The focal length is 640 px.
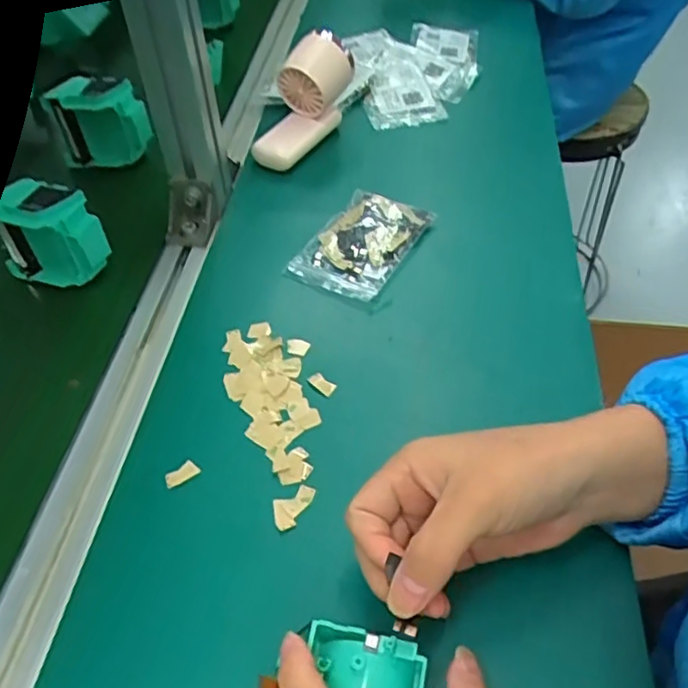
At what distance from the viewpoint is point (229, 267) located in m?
0.519

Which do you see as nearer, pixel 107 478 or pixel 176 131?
pixel 107 478

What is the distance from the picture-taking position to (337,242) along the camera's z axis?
51.2 cm

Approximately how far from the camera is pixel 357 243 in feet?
1.667

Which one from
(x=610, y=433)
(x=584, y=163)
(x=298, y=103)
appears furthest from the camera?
(x=584, y=163)

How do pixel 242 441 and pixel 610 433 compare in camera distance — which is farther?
pixel 242 441

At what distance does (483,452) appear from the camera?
1.008 ft

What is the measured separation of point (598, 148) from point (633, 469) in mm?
875

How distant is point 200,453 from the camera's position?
1.314ft

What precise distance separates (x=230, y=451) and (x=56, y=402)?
0.438ft

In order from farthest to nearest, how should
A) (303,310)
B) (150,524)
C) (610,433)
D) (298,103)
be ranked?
1. (298,103)
2. (303,310)
3. (150,524)
4. (610,433)

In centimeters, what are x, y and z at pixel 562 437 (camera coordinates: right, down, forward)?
(10.7, 4.6, 31.6)

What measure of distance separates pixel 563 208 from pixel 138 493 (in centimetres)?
38.2

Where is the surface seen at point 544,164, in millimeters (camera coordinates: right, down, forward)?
(166, -148, 533)

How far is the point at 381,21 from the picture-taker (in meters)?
0.721

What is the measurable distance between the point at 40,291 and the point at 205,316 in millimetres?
145

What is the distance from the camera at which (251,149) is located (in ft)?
1.930

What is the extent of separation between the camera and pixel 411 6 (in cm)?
73.4

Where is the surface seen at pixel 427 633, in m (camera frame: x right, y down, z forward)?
(0.042, 0.144, 0.322)

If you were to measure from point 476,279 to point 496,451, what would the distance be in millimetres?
220

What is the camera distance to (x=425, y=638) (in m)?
0.320

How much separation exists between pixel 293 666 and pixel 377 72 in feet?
1.890

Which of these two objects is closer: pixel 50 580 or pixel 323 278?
pixel 50 580
